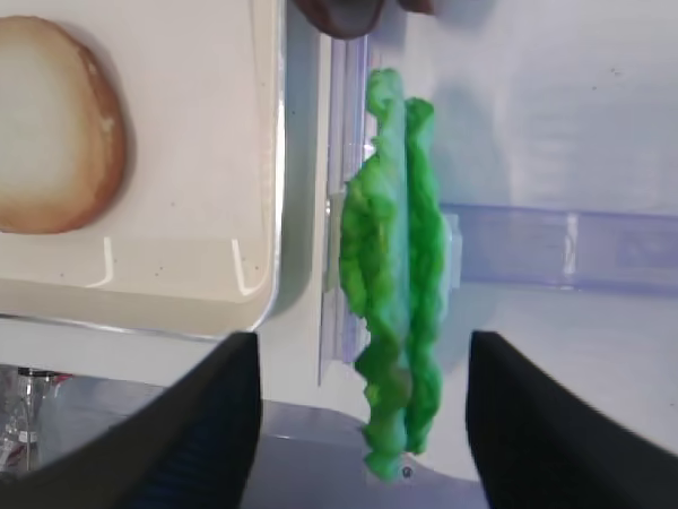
Operator: Robot hand: nearer to the ruffled green lettuce at pixel (396,260) or to the tray at pixel (266,170)?
a. the ruffled green lettuce
b. the tray
Robot: a. the ruffled green lettuce
